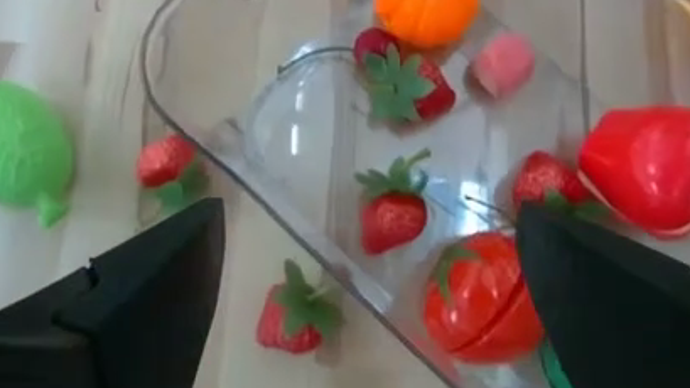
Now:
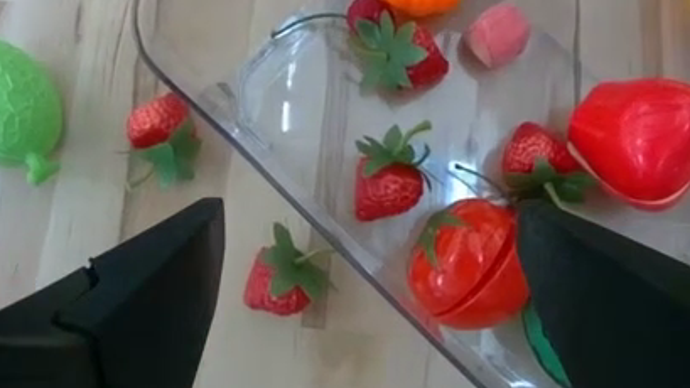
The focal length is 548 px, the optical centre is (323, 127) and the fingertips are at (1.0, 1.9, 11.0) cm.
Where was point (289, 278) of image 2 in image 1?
[301, 316]
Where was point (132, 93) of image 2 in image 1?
[141, 134]
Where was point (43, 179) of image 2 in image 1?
[53, 220]
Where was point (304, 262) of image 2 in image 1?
[316, 299]
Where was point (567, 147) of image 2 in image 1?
[578, 176]
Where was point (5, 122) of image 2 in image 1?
[17, 164]
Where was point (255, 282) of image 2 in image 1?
[267, 321]
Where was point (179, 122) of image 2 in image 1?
[188, 160]
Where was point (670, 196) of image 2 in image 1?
[687, 224]
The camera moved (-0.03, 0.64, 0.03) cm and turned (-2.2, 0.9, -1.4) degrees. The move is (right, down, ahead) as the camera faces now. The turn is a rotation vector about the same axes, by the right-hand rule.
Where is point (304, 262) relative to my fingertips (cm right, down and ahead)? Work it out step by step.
Match in image 1: (316, 299)
Lens distortion: small
Without the rotation = (316, 299) rotated by (2.2, -0.9, 1.4) degrees = (304, 276)
Parallax in y = 276 - 262 = 14 px
Pixels from centre = 276 - 127 = 149 px
Depth = (focal length * move down - pixels from centre * move ahead) / parallax = (548 * 0.64 - 149 * 0.03) / 14 = (350.72 - 4.47) / 14 = 346.25 / 14 = 24.7 cm
Right of the camera = (x - centre x) * depth / focal length = (304 - 323) * 24.7 / 548 = -0.9 cm
Down from the camera = (y - centre y) * depth / focal length = (262 - 127) * 24.7 / 548 = 6.1 cm
Offset = (right, down, depth) - fingertips = (-0.9, 6.1, 24.7) - (1.0, 1.9, 11.0) = (-1.9, 4.2, 13.7) cm
Between the fingers? no
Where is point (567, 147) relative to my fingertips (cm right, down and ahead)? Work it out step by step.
Match in image 1: (578, 176)
Lens distortion: small
Without the rotation = (578, 176) rotated by (2.2, -0.9, 1.4) degrees = (566, 161)
Parallax in y = 161 - 147 = 14 px
Pixels from centre = 161 - 127 = 34 px
Depth = (focal length * move down - pixels from centre * move ahead) / parallax = (548 * 0.64 - 34 * 0.03) / 14 = (350.72 - 1.02) / 14 = 349.7 / 14 = 25.0 cm
Right of the camera = (x - centre x) * depth / focal length = (567 - 323) * 25.0 / 548 = 11.1 cm
Down from the camera = (y - centre y) * depth / focal length = (147 - 127) * 25.0 / 548 = 0.9 cm
Offset = (right, down, depth) - fingertips = (11.1, 0.9, 25.0) - (1.0, 1.9, 11.0) = (10.1, -1.0, 14.0) cm
Between the fingers? no
